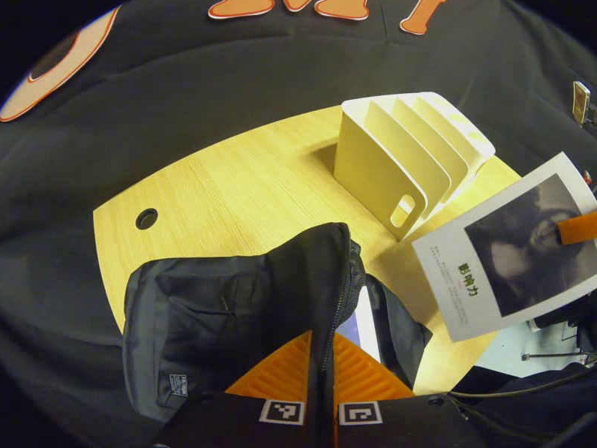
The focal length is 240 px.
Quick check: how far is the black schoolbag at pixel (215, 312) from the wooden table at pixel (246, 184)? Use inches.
Approx. 12.4 inches.
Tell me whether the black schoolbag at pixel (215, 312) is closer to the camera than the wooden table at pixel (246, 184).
Yes.
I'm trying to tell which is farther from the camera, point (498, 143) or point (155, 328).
Point (498, 143).
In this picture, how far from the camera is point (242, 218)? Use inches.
Approx. 17.9 inches.
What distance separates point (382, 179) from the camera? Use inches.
Approx. 15.2 inches.
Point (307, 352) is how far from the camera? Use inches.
Approx. 4.2 inches.
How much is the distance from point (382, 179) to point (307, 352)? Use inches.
Approx. 13.9 inches.
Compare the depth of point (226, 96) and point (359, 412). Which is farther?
Point (226, 96).
